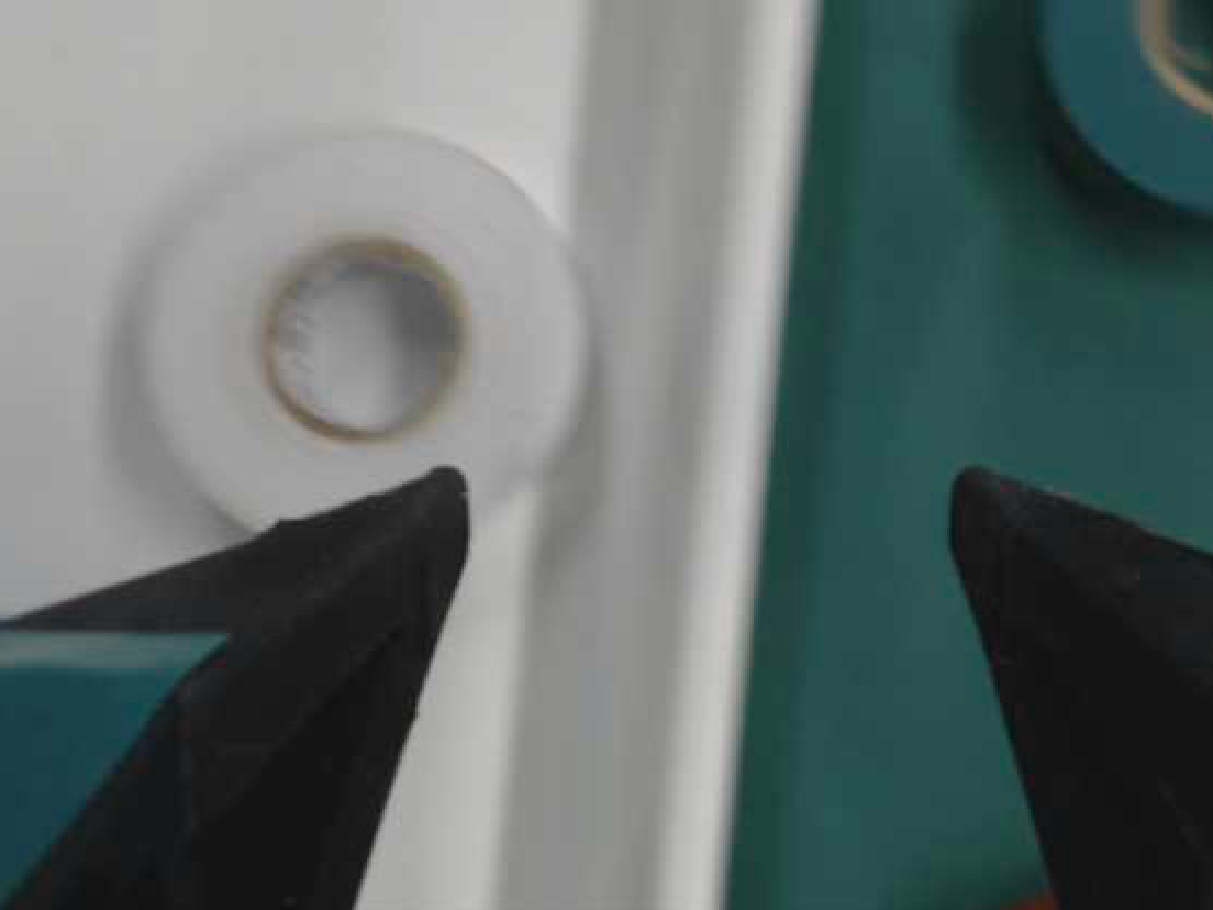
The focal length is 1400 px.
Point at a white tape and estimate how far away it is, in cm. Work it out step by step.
Pixel: (368, 324)
Endpoints: (148, 341), (580, 311)
Apparent size = √((580 − 148)² + (341 − 311)²) = 433 px
Real size ≈ 7.7 cm
Depth = focal length × real size / apparent size = 1400 × 7.7 / 433 = 24.9 cm
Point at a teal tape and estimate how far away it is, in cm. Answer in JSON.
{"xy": [1194, 159], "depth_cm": 24.8}
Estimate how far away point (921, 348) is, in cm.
26.6
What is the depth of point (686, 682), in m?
0.224
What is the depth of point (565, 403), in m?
0.250
